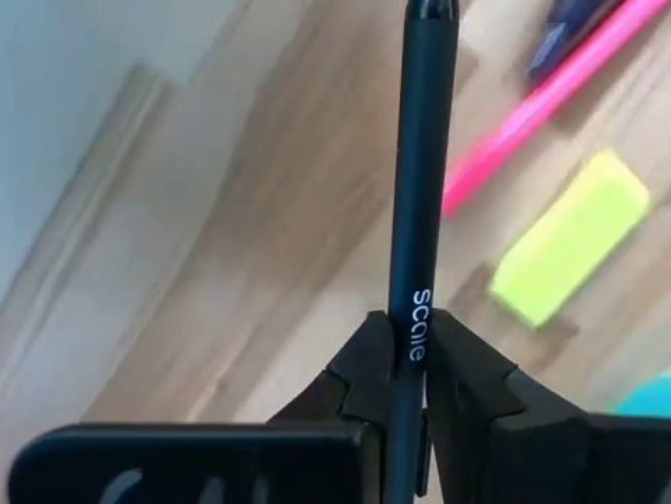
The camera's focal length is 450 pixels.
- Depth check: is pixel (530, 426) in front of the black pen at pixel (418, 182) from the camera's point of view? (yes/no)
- yes
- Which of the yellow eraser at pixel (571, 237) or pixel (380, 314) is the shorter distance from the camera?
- Closer: pixel (380, 314)
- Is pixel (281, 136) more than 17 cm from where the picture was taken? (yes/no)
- no
